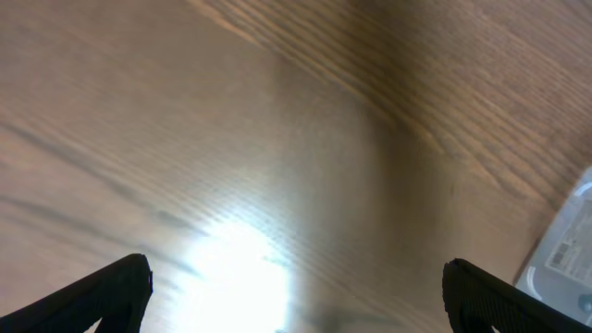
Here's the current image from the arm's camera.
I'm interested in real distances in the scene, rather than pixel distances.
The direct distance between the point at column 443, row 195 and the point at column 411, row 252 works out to 7cm.
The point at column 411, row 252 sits 32cm from the camera.
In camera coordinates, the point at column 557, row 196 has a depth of 32cm.
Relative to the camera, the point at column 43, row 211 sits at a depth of 30cm.
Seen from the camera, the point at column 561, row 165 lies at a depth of 32cm.
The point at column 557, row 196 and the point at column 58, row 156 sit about 52cm from each other.
